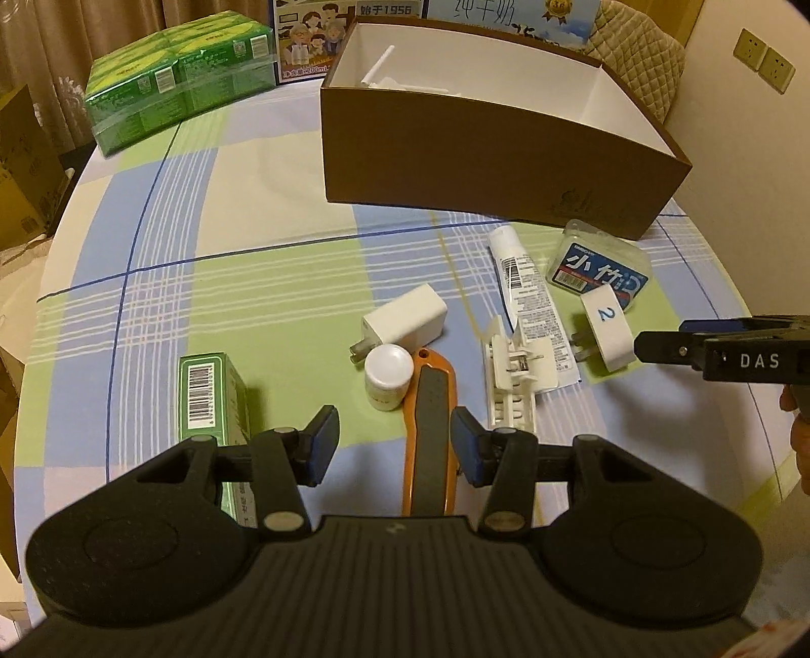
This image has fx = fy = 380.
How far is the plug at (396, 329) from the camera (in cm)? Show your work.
True span ≈ 6.5 cm
Edges: (350, 353), (445, 304)
Span in pixels = √((445 − 350)² + (353 − 304)²) = 107 px
Distance = focal length × true span ÷ span in pixels = 380 × 6.5 ÷ 107 = 23.1 cm
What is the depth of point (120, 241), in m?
0.27
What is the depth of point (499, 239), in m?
0.28
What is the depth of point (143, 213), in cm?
29.3
